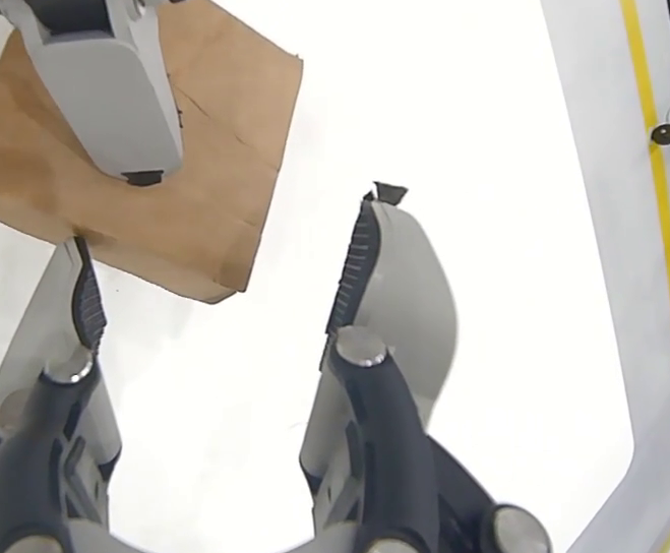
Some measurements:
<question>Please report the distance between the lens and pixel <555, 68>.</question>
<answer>36.9 cm</answer>
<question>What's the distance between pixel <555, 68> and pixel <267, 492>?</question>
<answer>34.7 cm</answer>
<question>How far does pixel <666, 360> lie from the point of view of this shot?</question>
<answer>231.5 cm</answer>
